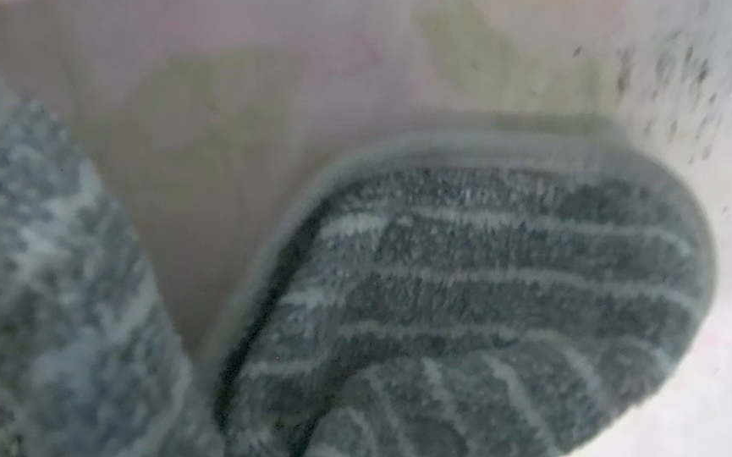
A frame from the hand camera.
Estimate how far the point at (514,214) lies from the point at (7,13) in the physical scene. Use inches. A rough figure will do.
Roughly 4in.
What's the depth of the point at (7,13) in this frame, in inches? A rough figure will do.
Roughly 4in.
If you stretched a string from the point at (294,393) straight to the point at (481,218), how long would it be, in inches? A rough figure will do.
Roughly 2in.
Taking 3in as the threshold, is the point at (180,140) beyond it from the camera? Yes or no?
Yes.
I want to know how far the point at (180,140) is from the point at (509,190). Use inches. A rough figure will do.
Roughly 3in.
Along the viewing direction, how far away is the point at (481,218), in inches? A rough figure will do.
Roughly 5in.
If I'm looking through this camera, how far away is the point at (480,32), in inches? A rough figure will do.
Roughly 5in.
